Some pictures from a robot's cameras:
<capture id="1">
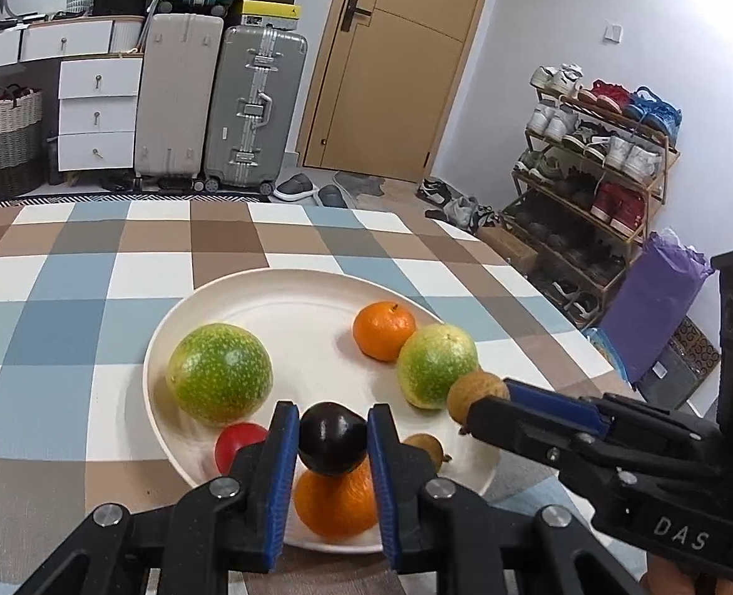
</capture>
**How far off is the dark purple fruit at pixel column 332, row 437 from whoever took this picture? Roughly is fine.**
118 millimetres

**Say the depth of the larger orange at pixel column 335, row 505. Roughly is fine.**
147 millimetres

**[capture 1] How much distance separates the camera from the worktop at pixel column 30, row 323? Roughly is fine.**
206 millimetres

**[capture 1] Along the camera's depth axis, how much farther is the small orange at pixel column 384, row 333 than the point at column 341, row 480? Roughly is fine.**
123 millimetres

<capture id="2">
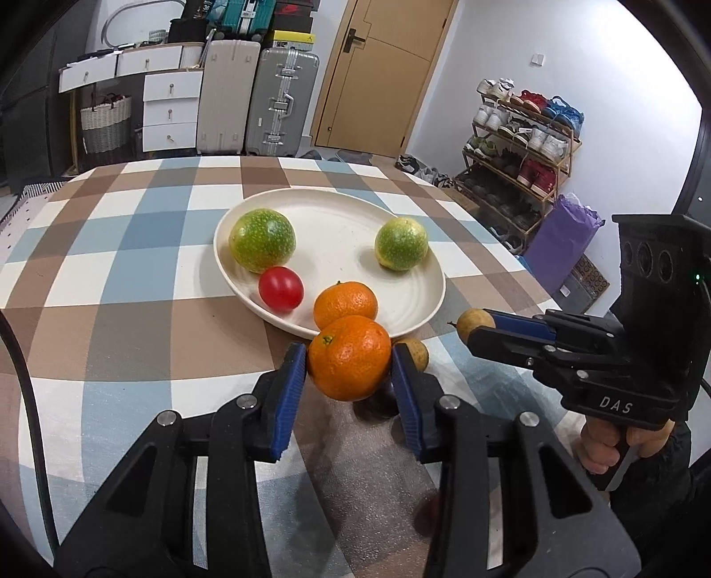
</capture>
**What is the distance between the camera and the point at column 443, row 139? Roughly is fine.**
2199 millimetres

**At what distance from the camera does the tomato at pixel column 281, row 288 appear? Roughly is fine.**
198 millimetres

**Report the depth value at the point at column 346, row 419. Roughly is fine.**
167 millimetres

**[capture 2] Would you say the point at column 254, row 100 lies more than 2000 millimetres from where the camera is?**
nope

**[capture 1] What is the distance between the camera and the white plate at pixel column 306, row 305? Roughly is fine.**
310 millimetres

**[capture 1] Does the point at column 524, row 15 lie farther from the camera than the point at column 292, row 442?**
yep

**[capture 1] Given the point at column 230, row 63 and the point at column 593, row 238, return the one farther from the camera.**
the point at column 593, row 238

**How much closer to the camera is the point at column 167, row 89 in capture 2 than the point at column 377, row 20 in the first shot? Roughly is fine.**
882 millimetres

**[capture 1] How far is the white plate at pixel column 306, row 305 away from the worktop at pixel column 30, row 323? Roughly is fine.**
226 millimetres

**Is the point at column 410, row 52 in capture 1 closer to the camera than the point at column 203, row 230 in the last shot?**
nope

